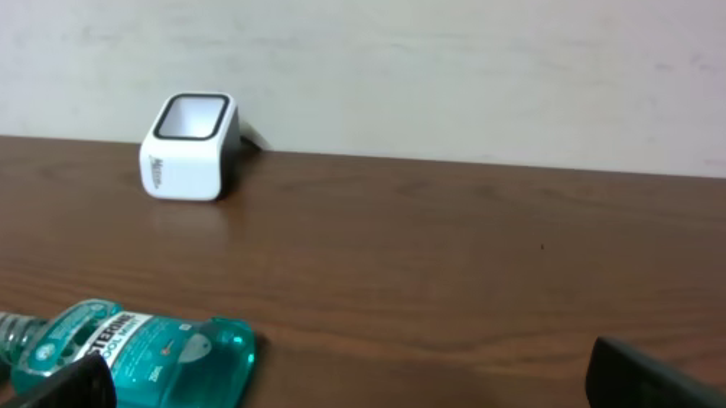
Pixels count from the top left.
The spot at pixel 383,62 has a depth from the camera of 557 mm.
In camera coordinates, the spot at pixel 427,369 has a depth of 309 mm.
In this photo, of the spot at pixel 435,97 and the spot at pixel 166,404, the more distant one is the spot at pixel 435,97.
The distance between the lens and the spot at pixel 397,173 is 573 mm.
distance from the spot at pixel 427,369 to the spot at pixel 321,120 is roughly 374 mm
